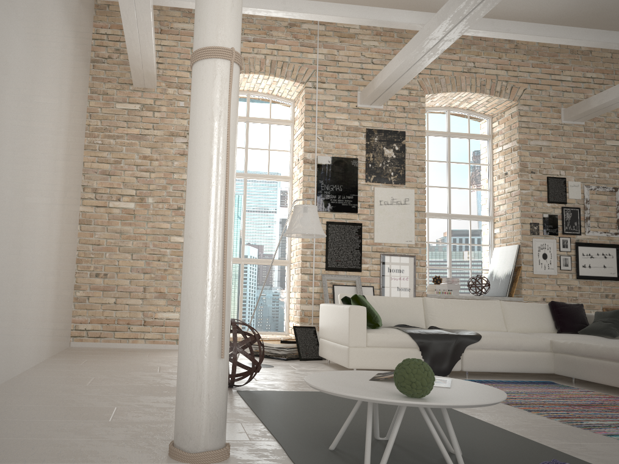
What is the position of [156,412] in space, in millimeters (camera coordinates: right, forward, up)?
(-935, 3253, -1110)

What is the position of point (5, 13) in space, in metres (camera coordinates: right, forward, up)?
(-2.09, 3.52, 1.52)

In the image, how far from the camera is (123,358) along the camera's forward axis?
5739 mm

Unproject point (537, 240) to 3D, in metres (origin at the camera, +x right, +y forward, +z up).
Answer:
(3.25, 8.38, -0.12)

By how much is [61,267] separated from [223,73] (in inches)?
166

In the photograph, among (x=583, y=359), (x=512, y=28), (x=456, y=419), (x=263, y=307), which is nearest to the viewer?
(x=456, y=419)

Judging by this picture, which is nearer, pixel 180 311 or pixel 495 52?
pixel 180 311

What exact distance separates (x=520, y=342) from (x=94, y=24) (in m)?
6.50

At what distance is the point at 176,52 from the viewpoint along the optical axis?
7.35 metres

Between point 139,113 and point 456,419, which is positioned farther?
point 139,113

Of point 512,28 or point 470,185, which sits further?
point 470,185

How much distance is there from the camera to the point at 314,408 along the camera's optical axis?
3.63 meters

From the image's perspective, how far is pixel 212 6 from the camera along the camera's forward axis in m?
2.59

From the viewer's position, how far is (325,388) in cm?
242

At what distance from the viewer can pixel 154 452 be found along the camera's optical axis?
244 cm

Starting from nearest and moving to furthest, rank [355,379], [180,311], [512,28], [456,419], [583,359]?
[180,311] → [355,379] → [456,419] → [583,359] → [512,28]

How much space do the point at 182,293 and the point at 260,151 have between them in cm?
593

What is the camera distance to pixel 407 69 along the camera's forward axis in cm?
673

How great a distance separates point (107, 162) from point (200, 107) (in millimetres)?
4926

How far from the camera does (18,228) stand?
4.07 meters

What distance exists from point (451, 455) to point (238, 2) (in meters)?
2.44

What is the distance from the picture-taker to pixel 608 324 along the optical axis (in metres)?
6.23

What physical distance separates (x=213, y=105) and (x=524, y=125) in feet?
23.2
